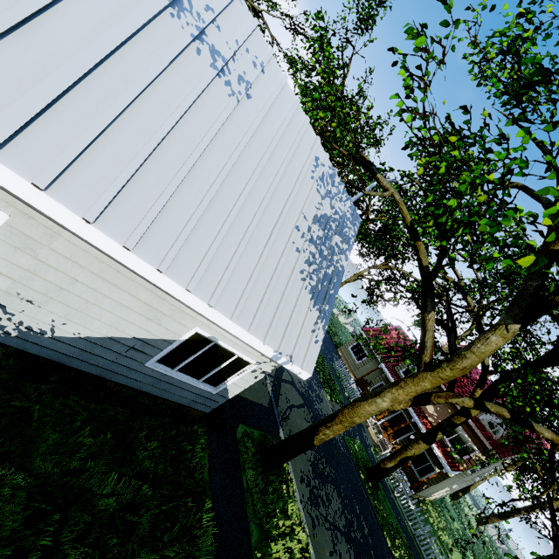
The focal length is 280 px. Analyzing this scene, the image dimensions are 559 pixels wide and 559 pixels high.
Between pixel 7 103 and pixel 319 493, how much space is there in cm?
1291

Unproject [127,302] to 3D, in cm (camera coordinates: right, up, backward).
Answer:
(-246, -37, -450)

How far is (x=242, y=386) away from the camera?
6879 mm

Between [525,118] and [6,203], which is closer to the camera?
[6,203]

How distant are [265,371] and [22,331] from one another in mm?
4607

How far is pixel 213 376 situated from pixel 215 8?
6.82 m

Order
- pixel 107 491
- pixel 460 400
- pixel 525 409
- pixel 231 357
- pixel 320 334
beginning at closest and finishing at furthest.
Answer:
pixel 107 491 < pixel 231 357 < pixel 320 334 < pixel 460 400 < pixel 525 409

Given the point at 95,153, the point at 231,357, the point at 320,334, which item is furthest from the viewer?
the point at 320,334

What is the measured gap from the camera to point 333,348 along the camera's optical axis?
27500mm

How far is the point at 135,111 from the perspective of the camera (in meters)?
3.53

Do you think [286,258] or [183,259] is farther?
[286,258]

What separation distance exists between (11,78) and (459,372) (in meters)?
8.98

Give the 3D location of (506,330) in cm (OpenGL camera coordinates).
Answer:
(527, -119, -650)

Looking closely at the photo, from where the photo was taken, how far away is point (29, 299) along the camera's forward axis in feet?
13.2

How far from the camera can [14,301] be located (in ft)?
13.1

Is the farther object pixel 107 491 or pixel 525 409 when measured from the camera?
pixel 525 409

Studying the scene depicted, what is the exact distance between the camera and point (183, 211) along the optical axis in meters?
4.03

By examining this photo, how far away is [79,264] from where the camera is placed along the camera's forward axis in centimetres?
390

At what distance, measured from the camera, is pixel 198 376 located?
6289 mm

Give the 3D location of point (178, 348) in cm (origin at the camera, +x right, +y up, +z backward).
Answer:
(-201, -138, -556)

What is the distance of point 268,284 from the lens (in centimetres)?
536

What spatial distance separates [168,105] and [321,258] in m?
4.35

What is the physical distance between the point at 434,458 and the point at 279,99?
2380cm
